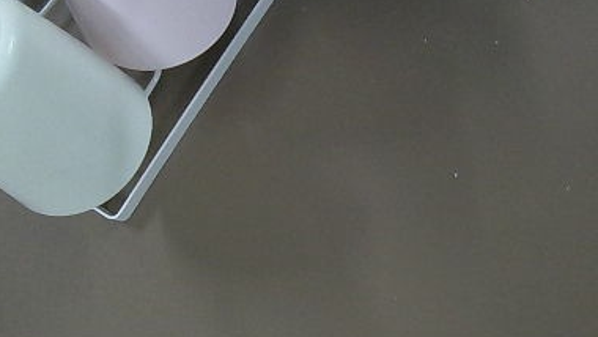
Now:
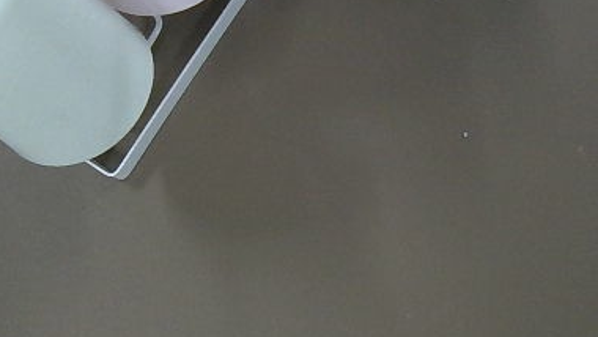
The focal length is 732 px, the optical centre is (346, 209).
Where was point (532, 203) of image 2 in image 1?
[522, 242]
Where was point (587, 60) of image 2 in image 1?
[573, 102]
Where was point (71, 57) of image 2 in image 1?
[73, 115]
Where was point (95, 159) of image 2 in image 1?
[96, 207]
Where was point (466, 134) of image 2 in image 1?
[457, 175]
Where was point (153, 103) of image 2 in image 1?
[153, 147]
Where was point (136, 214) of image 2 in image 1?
[137, 256]
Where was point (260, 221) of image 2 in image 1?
[257, 261]
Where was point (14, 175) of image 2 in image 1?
[19, 218]
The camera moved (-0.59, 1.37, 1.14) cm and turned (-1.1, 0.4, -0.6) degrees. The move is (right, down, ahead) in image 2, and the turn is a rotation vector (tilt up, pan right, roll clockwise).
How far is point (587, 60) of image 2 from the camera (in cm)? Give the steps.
Match in image 1: (573, 102)
Lens distortion: small
Without the rotation = (573, 102) rotated by (1.1, -0.4, 0.6) degrees = (569, 90)
Parallax in y = 90 − 60 = 30 px
Pixels from centre = 90 − 209 = -119 px
Depth = (focal length × move down − pixels from centre × move ahead) ÷ parallax = (732 × 1.37 − (-119) × 1.14) ÷ 30 = (1002.84 − (-135.66)) ÷ 30 = 1138.5 ÷ 30 = 38.0 cm
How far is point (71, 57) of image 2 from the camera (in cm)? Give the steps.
Match in image 1: (73, 115)
Lens distortion: small
Without the rotation = (73, 115) rotated by (1.1, -0.4, 0.6) degrees = (67, 98)
Parallax in y = 98 − 57 = 41 px
Pixels from centre = 98 − 209 = -111 px
Depth = (focal length × move down − pixels from centre × move ahead) ÷ parallax = (732 × 1.37 − (-111) × 1.14) ÷ 41 = (1002.84 − (-126.54)) ÷ 41 = 1129.38 ÷ 41 = 27.5 cm
